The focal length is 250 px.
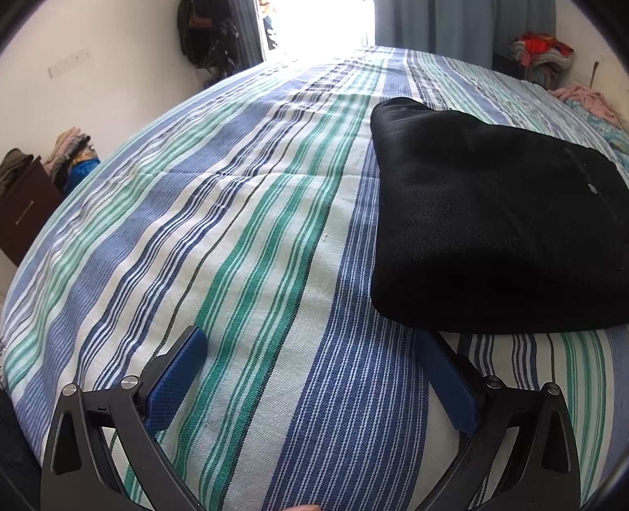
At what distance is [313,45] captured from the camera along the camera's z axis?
1064 millimetres

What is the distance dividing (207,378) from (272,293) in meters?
0.051

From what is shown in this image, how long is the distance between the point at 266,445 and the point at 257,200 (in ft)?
0.498

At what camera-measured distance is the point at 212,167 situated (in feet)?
0.738

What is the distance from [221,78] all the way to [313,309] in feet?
8.095

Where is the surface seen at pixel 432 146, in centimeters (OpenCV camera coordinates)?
(7.5, -6.9, 13.5)

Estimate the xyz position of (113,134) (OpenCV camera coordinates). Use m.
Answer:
(-1.402, -0.860, 1.166)

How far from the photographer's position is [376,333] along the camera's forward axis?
100 millimetres

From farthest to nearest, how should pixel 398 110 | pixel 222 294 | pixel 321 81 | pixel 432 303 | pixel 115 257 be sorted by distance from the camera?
pixel 321 81, pixel 398 110, pixel 115 257, pixel 222 294, pixel 432 303

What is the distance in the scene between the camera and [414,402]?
7.8cm

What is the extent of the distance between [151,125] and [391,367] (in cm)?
56.4

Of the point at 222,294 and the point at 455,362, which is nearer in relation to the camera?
the point at 455,362

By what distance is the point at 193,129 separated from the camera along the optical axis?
0.311m

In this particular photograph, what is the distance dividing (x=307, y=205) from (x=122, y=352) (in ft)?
0.482

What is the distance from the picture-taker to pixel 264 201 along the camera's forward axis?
0.171 m

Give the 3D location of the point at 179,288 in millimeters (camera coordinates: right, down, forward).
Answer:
(-76, 19, 126)

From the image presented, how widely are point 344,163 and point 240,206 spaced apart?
0.297 feet

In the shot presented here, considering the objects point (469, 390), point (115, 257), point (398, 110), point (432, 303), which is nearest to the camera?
point (469, 390)

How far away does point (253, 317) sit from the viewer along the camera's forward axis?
111 millimetres

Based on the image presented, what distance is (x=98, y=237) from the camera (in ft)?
0.559

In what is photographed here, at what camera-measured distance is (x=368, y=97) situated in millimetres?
324

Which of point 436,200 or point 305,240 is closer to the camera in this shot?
point 436,200

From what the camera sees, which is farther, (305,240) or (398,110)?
(398,110)
